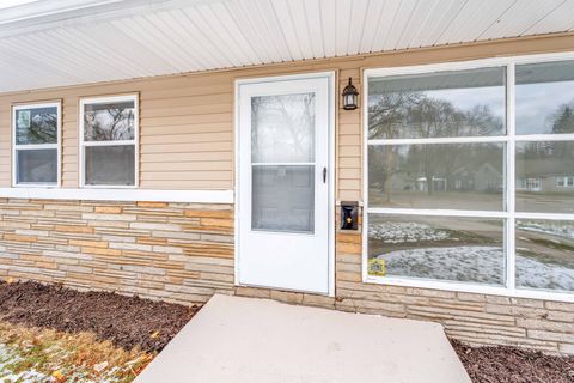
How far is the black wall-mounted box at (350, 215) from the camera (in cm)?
260.9
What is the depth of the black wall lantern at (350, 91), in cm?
256.6
